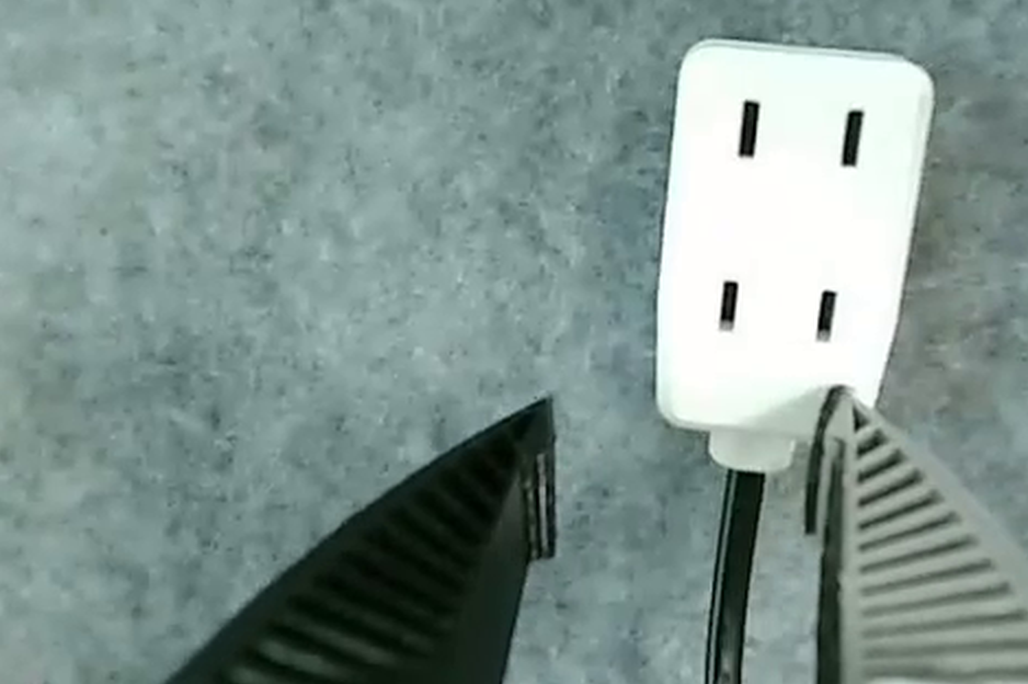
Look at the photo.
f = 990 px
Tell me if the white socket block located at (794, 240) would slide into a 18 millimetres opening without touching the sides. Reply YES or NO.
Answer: NO.
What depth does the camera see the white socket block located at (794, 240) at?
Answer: 11.9 centimetres.
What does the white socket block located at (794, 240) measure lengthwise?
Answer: 4.7 centimetres.
